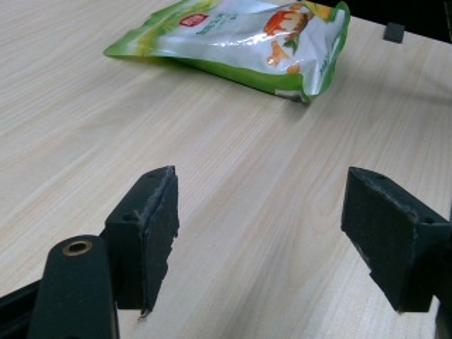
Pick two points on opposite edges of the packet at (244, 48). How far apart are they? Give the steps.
True size: about 21.2 cm
Opposite edges: (112, 43), (338, 52)
Apparent size = sqrt((338 - 112)^2 + (52 - 43)^2) = 226 px
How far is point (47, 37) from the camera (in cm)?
30.8
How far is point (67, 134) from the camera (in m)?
0.221
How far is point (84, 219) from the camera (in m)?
0.178
